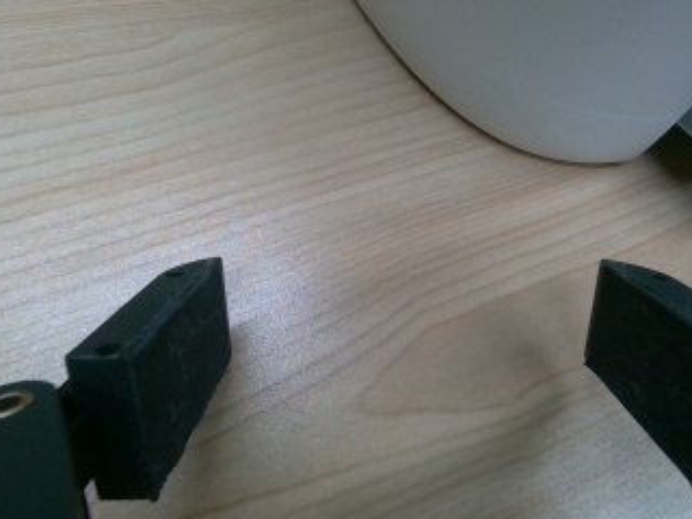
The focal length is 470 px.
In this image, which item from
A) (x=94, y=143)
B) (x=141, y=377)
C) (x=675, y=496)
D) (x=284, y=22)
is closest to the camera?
(x=141, y=377)

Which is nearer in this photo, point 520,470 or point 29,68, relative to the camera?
point 520,470

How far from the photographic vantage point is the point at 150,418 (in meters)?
0.06

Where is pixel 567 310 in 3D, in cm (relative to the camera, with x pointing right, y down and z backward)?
(5.5, 1.3, -11.4)

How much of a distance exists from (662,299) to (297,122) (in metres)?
0.10

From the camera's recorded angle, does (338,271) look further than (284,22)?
No

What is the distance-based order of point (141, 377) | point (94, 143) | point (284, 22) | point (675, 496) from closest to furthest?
point (141, 377), point (675, 496), point (94, 143), point (284, 22)

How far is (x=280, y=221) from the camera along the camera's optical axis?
12.1cm

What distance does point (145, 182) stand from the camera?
12.4 centimetres

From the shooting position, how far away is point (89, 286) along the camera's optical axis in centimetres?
10.9

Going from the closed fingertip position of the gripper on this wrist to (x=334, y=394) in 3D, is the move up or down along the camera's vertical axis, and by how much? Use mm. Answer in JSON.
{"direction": "down", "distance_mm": 21}

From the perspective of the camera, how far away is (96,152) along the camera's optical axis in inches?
5.01

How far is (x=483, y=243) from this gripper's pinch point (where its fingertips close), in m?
0.03

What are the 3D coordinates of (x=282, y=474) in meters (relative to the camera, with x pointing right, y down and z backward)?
(-0.012, 0.042, -0.092)

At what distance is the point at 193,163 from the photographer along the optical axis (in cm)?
12.8

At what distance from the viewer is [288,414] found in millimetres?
98

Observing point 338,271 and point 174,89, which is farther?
point 174,89

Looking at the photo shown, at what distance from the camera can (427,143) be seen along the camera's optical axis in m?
0.14

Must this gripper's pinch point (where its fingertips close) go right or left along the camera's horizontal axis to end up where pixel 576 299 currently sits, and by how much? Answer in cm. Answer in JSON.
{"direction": "right", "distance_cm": 4.4}

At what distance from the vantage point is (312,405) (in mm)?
99

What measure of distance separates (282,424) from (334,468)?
1.4 cm

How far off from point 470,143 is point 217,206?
0.07 metres

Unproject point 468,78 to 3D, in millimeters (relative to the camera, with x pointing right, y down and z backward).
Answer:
(34, -50, -129)

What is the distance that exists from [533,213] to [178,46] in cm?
12.0

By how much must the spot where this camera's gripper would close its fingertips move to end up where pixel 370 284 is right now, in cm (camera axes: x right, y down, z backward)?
(-0.8, -0.2, -0.1)

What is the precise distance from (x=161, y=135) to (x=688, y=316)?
0.13 meters

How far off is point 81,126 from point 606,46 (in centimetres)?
13.4
